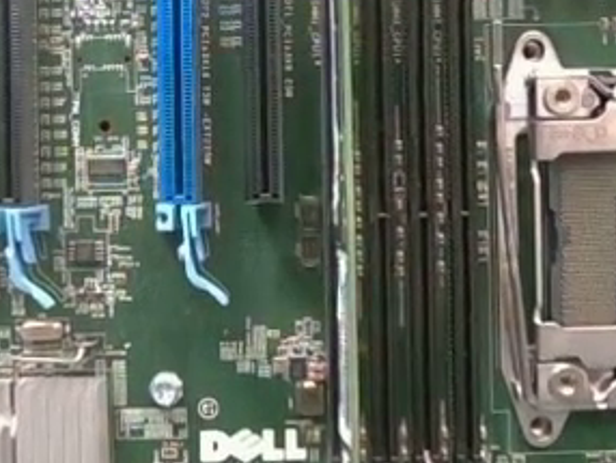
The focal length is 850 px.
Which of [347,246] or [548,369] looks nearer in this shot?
[347,246]

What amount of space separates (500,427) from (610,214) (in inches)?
2.36

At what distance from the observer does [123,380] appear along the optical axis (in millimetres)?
214

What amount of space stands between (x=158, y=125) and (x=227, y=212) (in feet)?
0.09

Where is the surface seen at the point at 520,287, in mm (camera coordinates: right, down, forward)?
(52, 14, 211)

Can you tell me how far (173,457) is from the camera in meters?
0.21

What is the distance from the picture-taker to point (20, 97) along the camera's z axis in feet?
0.67

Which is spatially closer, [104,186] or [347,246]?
[347,246]

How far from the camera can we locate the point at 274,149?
206mm

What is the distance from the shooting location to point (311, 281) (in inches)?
8.42

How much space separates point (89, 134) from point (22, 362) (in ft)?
0.20

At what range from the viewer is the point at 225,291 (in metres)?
0.21

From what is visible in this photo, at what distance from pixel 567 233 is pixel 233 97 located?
0.294 feet

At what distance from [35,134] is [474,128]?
0.11m

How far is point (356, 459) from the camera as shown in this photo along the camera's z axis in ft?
0.65

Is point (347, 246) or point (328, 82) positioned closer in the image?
point (347, 246)

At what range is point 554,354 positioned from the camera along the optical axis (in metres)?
0.21

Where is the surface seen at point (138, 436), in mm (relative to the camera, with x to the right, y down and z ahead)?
(-42, 51, 215)

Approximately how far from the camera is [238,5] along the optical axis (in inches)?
8.27

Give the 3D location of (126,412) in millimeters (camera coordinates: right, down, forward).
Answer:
(-46, 45, 215)
